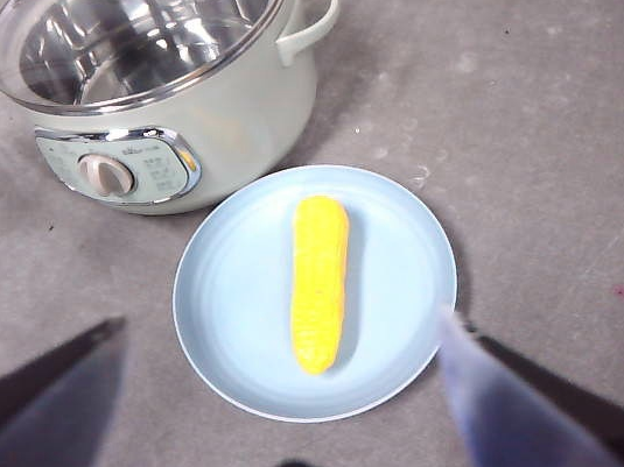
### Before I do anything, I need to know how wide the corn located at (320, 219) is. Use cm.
3 centimeters.

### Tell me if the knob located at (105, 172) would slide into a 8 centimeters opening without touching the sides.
Yes.

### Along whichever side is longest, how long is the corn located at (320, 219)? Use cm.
13 centimeters.

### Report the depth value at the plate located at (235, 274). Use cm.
40 centimeters.

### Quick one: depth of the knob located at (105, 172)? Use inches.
15 inches.

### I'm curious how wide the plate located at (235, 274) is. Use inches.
8 inches.

